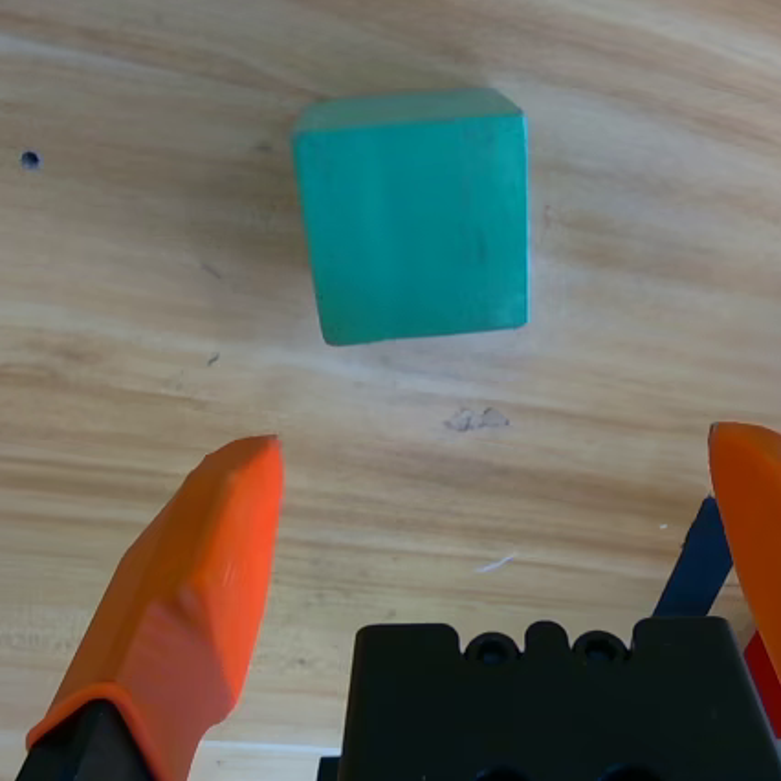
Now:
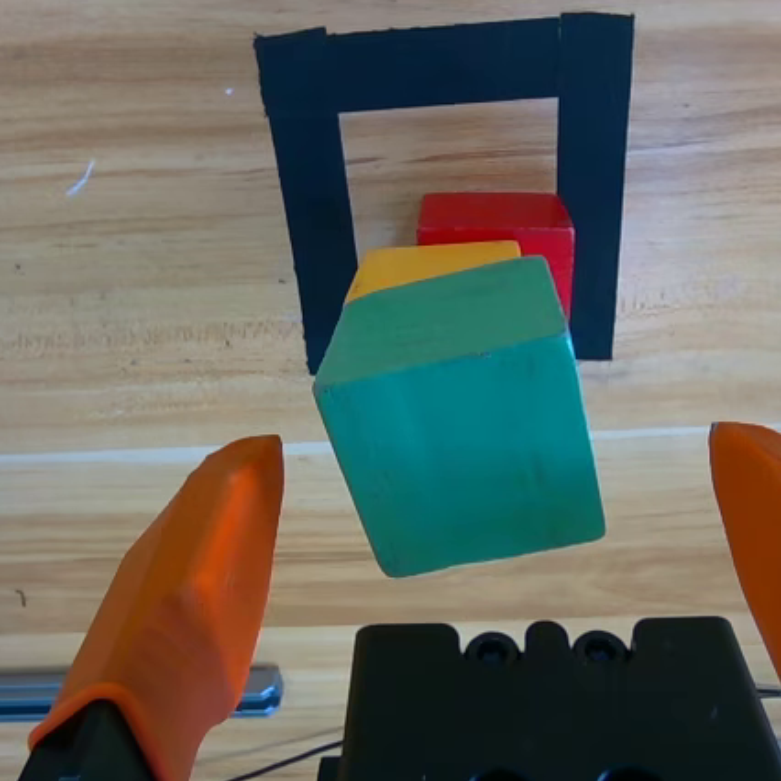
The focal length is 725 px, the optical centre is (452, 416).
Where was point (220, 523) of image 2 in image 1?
on the gripper
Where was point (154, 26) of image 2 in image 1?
[632, 475]
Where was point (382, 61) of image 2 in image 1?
out of view
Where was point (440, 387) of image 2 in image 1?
moved
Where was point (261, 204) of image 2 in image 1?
[639, 601]
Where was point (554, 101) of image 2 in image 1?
out of view
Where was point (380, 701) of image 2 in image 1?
on the gripper
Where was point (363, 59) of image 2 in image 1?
hidden
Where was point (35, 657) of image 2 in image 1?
out of view
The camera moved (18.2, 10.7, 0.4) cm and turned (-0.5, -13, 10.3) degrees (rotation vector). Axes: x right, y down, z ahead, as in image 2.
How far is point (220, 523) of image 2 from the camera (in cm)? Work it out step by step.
Same point in image 1: it moves with the camera, so can't triangulate
Depth ≈ 10.6 cm
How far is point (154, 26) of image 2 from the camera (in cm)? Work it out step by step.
Same point in image 1: (632, 475)
Lens distortion: small
Corrected for the turn = (632, 475) rotated by (0.5, 13, -10.3) degrees = (828, 422)
Parallax in x = 828 - 154 = 674 px
Pixels from centre = 828 - 452 = 376 px
Depth = (focal length * move right - pixels from centre * move ahead) / parallax = (725 * 18.2 - 376 * 0.4) / 674 = (13195 - 150.4) / 674 = 13044.6 / 674 = 19.4 cm
